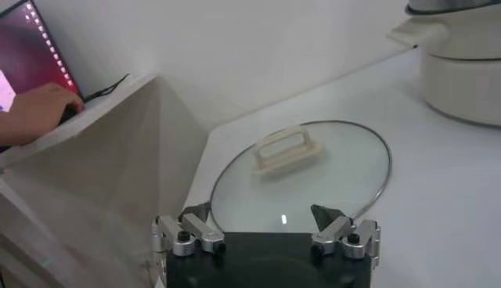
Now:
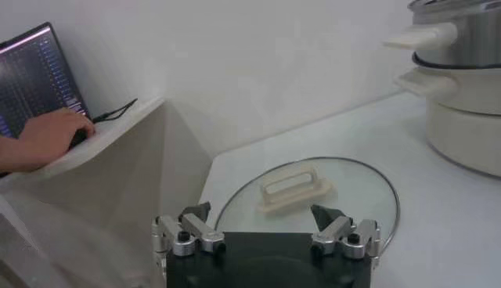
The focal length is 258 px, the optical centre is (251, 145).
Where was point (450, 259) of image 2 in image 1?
[440, 204]
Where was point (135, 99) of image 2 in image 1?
[126, 75]
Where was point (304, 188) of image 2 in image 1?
[298, 149]
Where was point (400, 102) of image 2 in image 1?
[396, 64]
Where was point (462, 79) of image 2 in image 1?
[454, 23]
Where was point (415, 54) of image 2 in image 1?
[408, 6]
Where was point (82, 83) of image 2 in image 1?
[71, 61]
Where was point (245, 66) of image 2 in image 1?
[236, 34]
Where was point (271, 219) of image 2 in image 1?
[266, 183]
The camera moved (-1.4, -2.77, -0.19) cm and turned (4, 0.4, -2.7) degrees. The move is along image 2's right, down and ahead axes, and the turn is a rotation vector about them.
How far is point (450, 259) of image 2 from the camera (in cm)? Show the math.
Match in image 1: (440, 204)
Lens distortion: small
With the camera's turn undone = (440, 204) rotated by (-4, -0.4, 2.7) degrees = (438, 232)
Parallax in y = 232 - 259 = -27 px
Pixels from centre = 232 - 145 = 87 px
Depth = (focal length * move down - pixels from centre * move ahead) / parallax = (258 * (-2.77) - 87 * (-0.19)) / (-27) = (-714.66 - (-16.53)) / (-27) = -698.13 / (-27) = 25.9 cm
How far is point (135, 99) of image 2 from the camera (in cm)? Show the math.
Match in image 1: (126, 75)
Lens distortion: small
With the camera's turn undone = (126, 75) rotated by (-4, -0.4, 2.7) degrees = (129, 88)
Parallax in y = 88 - 99 = -11 px
Pixels from centre = 88 - 145 = -57 px
Depth = (focal length * move down - pixels from centre * move ahead) / parallax = (258 * (-2.77) - (-57) * (-0.19)) / (-11) = (-714.66 - 10.83) / (-11) = -725.49 / (-11) = 66.0 cm
